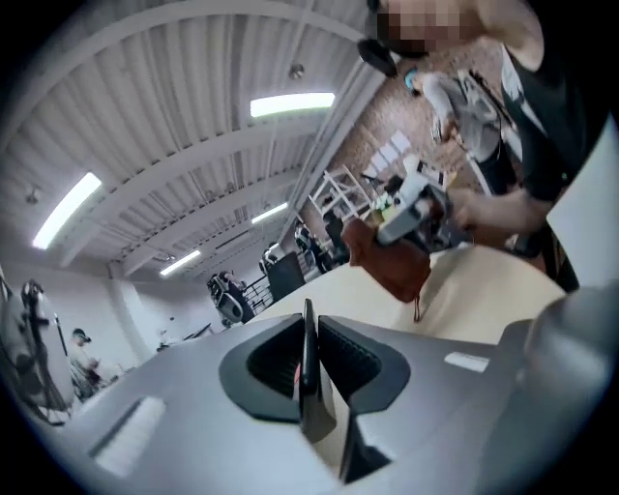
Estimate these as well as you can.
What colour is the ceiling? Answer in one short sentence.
The ceiling is white.
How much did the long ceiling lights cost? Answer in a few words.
Can't tell from the photo.
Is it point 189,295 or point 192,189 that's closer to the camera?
point 192,189
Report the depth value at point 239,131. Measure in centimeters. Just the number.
183
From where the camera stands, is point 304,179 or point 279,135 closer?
point 279,135
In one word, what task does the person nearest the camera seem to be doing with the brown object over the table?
Handling
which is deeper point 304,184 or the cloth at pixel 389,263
point 304,184
